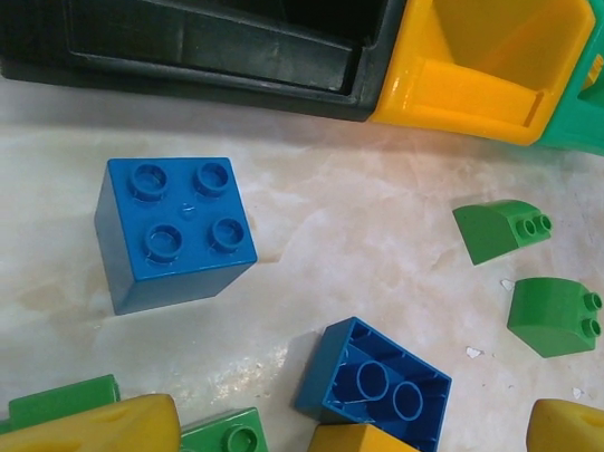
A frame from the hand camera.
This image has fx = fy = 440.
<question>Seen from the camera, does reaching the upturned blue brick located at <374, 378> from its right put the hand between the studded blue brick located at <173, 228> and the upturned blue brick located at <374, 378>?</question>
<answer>no</answer>
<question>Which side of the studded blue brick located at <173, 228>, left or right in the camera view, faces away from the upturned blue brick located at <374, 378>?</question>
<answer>left</answer>
